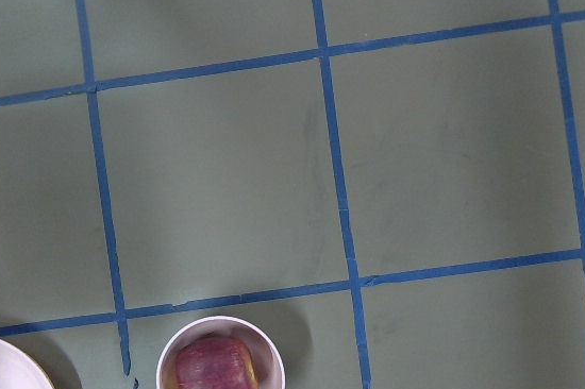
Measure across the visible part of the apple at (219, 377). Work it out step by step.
Actual size ≈ 7.3 cm
Edges: (179, 387), (254, 369)
Size in the image = √((254 − 179)² + (387 − 369)²) = 77 px
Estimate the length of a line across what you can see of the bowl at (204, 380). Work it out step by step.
Actual size ≈ 12.3 cm
Edges: (156, 380), (284, 380)
Size in the image = 284 − 156 = 128 px
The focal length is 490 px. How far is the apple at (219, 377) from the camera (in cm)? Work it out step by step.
Distance = focal length × actual size ÷ size in the image = 490 × 7.3 ÷ 77 = 46.5 cm
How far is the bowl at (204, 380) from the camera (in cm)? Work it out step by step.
Distance = focal length × actual size ÷ size in the image = 490 × 12.3 ÷ 128 = 47.1 cm
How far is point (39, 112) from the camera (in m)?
0.505
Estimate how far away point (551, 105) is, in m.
0.492
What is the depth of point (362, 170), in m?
0.498
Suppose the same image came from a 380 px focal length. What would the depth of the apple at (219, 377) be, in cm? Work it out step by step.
Distance = focal length × actual size ÷ size in the image = 380 × 7.3 ÷ 77 = 36.0 cm
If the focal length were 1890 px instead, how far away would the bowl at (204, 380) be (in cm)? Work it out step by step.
Distance = focal length × actual size ÷ size in the image = 1890 × 12.3 ÷ 128 = 181.6 cm
